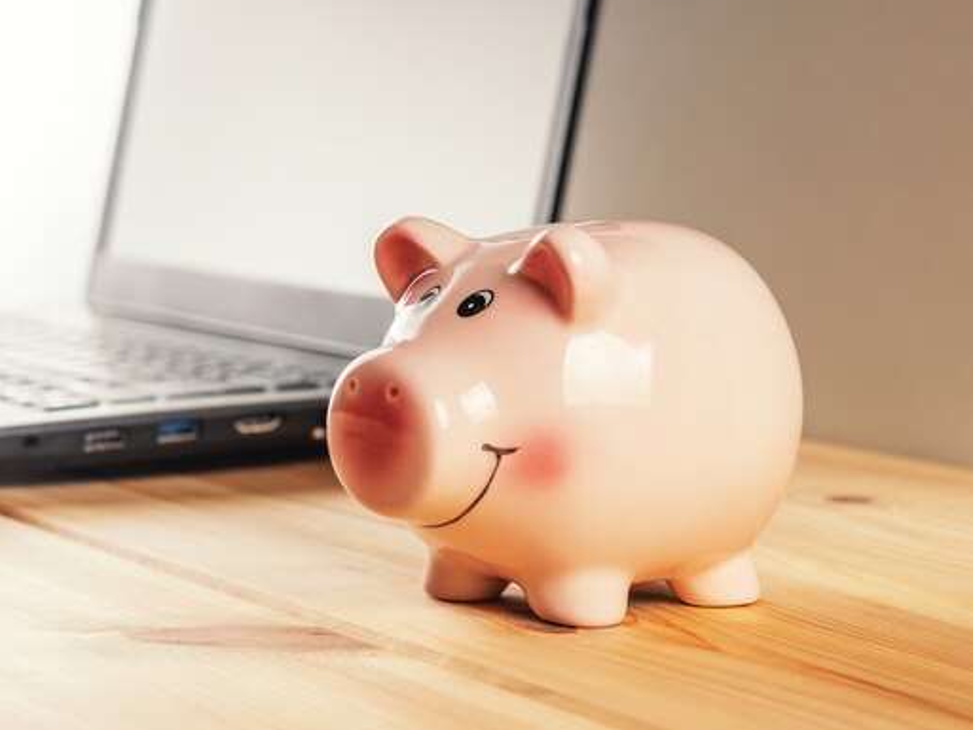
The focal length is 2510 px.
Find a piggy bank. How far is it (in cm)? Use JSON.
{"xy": [575, 412], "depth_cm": 61.8}
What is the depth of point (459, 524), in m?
0.627
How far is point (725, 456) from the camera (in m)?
0.632
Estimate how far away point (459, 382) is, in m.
0.614
